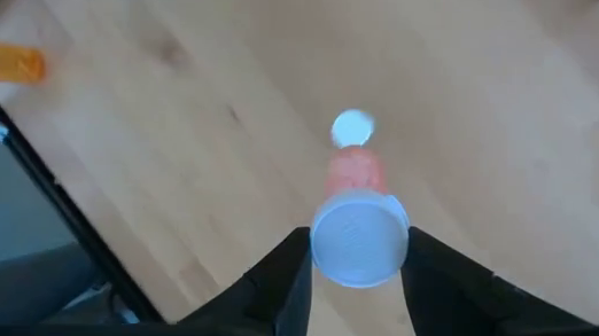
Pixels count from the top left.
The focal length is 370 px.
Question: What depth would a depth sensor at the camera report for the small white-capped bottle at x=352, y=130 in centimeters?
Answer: around 25.1 centimetres

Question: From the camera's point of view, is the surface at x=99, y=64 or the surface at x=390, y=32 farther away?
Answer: the surface at x=99, y=64

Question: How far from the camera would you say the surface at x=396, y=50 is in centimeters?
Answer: around 29.2 centimetres

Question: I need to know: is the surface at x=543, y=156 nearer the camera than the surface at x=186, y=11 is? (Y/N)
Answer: Y

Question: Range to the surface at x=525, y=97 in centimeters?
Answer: around 26.2 centimetres

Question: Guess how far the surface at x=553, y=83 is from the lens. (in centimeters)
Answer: around 25.4 centimetres

